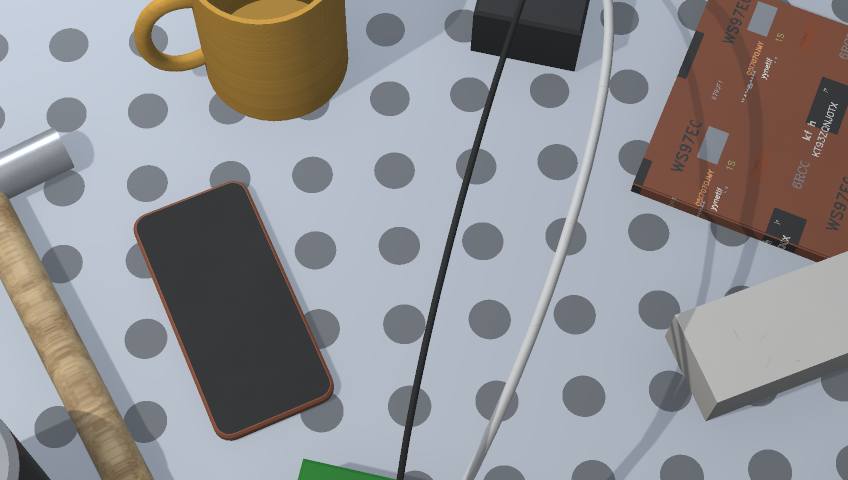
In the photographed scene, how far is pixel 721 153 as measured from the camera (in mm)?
915

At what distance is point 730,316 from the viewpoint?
847 mm

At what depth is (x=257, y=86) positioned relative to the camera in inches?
35.16

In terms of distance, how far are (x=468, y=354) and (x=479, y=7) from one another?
0.210m

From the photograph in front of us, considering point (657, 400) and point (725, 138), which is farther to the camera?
point (725, 138)

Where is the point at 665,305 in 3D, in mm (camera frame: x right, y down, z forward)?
(141, 38, 887)

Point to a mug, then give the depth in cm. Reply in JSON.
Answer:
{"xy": [259, 52], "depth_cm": 85.7}

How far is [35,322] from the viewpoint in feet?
2.792

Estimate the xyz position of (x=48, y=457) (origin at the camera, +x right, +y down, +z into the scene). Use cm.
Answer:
(-20.9, 12.1, 84.5)

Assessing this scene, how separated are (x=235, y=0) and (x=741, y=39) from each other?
31.7 cm

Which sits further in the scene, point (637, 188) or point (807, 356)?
point (637, 188)

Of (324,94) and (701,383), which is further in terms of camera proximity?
(324,94)

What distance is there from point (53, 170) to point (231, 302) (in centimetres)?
13.5

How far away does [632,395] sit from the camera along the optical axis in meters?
0.864

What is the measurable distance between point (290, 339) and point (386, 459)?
0.088 meters

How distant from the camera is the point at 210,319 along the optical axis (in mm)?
870

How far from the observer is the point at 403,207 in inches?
35.81

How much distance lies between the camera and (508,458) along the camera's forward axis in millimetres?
848
